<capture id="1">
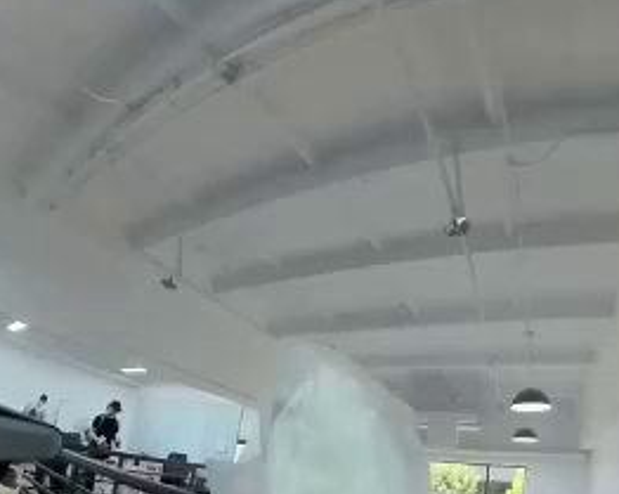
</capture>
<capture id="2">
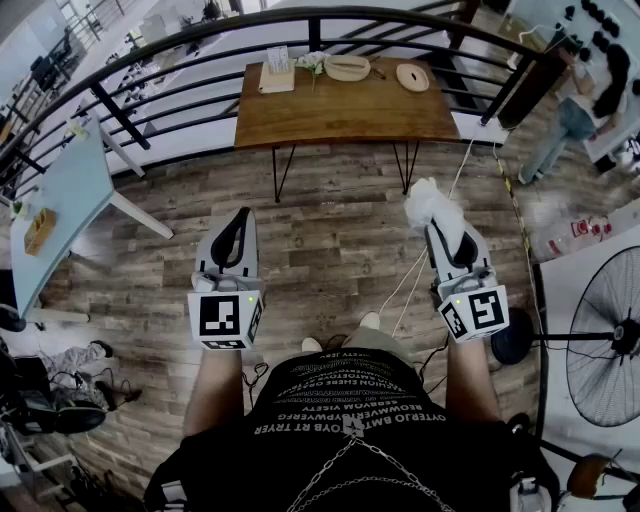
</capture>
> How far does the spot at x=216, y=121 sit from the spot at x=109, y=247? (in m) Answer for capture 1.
The direct distance between the spot at x=109, y=247 and the spot at x=216, y=121 works out to 2.56 meters.
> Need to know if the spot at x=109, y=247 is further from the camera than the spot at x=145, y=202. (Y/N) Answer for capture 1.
Y.
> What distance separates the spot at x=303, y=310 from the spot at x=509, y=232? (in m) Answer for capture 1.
The distance from the spot at x=303, y=310 to the spot at x=509, y=232 is 3.39 meters.
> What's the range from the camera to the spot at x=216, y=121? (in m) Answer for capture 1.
The camera is separated from the spot at x=216, y=121 by 2.95 meters.
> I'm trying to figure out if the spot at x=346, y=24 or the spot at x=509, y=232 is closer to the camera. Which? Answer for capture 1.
From the camera's viewpoint, the closer of the spot at x=346, y=24 and the spot at x=509, y=232 is the spot at x=346, y=24.
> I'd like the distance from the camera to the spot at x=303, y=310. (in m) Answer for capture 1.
The camera sees the spot at x=303, y=310 at a depth of 5.74 meters.
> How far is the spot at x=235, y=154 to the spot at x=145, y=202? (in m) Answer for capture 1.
In the real scene, the spot at x=235, y=154 and the spot at x=145, y=202 are separated by 1.33 meters, point to point.
